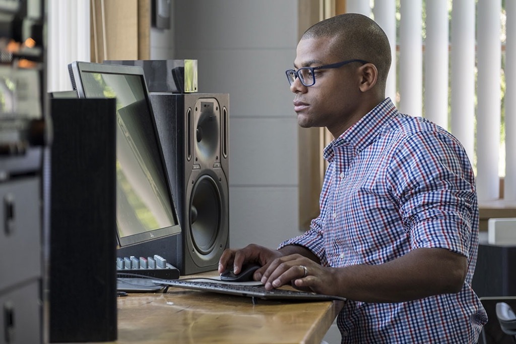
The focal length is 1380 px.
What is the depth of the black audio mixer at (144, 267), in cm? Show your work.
Endpoints: (116, 268), (179, 271)
Actual size ≈ 12.4 cm
Size in the image = √((179 - 116)² + (271 - 268)²) = 63 px
Distance from the camera = focal length · actual size / size in the image = 1380 · 12.4 / 63 = 271.6 cm
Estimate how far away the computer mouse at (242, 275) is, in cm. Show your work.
Endpoints: (219, 277), (260, 267)
Actual size ≈ 7.9 cm
Size in the image = √((260 - 219)² + (277 - 267)²) = 42 px
Distance from the camera = focal length · actual size / size in the image = 1380 · 7.9 / 42 = 259.6 cm
